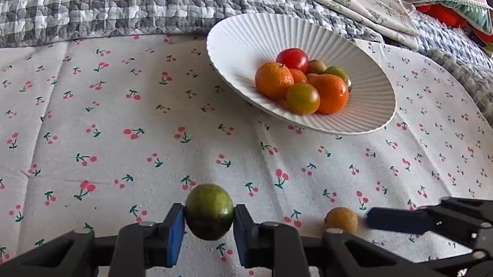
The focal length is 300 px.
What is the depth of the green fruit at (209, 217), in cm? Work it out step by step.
Physical span ≈ 2.9 cm
Edges: (209, 183), (209, 240)
Span in the image = 240 - 183 = 57 px
Depth = focal length × physical span / span in the image = 300 × 2.9 / 57 = 15.3 cm
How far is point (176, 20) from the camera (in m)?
0.350
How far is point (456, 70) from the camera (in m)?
0.380
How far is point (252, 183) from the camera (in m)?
0.227
